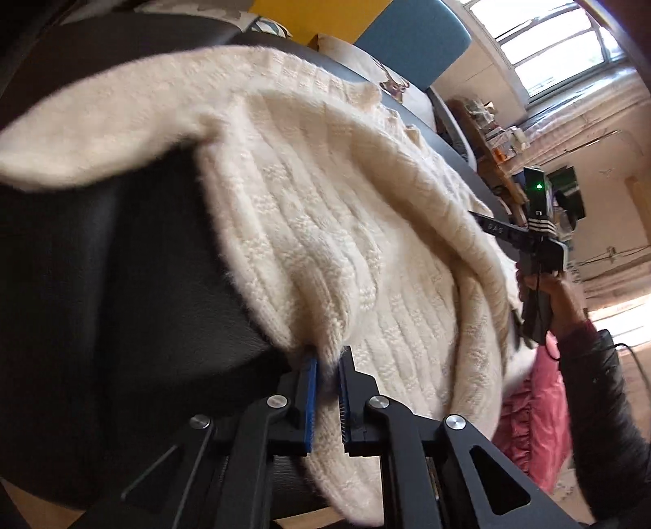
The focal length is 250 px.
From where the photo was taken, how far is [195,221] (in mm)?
126

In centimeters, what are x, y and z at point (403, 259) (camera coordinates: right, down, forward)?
(5.8, -1.7, 18.1)

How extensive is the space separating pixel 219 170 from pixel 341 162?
0.304 feet

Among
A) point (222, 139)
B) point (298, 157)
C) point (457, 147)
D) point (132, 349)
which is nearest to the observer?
point (132, 349)

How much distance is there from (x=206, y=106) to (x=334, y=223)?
0.124 m

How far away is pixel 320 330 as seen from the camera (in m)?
0.117

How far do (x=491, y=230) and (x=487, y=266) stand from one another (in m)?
0.093

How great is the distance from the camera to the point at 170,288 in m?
0.110

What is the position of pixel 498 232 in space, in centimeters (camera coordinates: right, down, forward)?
(20.6, -6.0, 24.3)

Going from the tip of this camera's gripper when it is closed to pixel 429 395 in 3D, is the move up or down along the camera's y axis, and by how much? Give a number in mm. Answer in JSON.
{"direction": "down", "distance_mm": 47}

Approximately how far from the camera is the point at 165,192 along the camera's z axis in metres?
0.118

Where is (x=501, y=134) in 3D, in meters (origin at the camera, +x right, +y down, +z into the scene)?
(0.896, -0.759, 0.872)

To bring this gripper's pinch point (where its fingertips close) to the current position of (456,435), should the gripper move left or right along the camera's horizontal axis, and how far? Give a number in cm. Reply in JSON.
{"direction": "right", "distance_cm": 3.9}

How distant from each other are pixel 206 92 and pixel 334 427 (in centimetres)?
23.6

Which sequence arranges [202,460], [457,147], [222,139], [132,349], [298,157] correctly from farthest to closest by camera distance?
[457,147], [298,157], [222,139], [132,349], [202,460]

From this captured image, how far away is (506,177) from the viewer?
920 millimetres

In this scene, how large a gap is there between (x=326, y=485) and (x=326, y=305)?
10.5 cm

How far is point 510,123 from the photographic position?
1042 millimetres

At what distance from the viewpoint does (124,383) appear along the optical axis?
0.085m

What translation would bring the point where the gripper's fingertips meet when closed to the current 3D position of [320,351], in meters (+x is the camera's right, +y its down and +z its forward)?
(-0.002, -0.003, -0.016)

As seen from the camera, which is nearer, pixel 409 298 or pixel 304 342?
pixel 304 342

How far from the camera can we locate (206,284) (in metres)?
0.121

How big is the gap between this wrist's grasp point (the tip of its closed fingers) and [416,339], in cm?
7.2

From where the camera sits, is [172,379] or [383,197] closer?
[172,379]

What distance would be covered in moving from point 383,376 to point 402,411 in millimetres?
75

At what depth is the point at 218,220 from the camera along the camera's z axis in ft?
0.408
